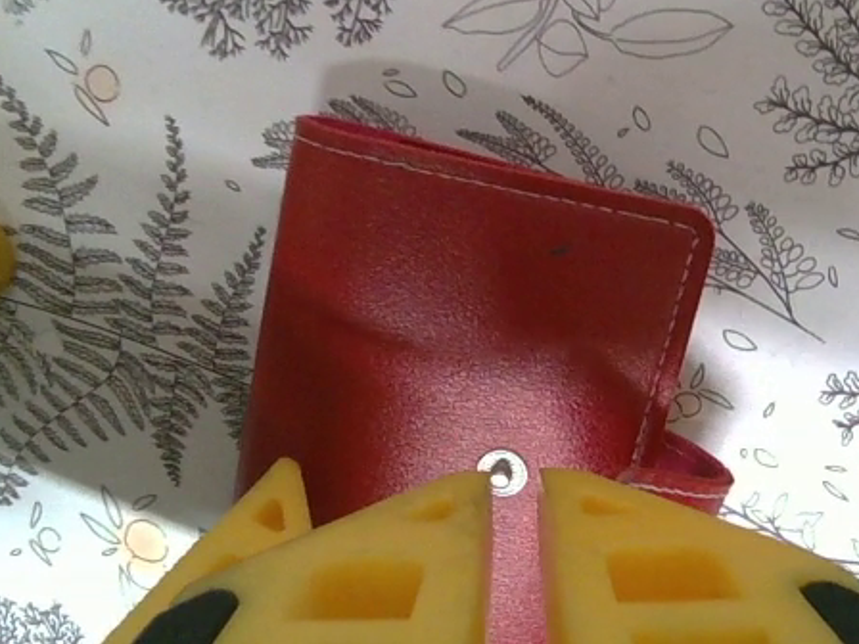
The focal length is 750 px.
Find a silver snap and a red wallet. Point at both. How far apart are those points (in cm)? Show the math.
Silver snap: pixel (507, 478), depth ≈ 12.9 cm
Red wallet: pixel (476, 313), depth ≈ 12.4 cm
Offset across the image ≈ 2.9 cm
Depth offset = 12.9 − 12.4 = 0.5 cm
Total distance = √(offset across the image² + depth offset²) = √(2.9² + 0.5²) = 2.9 cm
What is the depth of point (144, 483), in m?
0.16
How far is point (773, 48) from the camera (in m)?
0.13
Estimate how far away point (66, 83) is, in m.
0.15
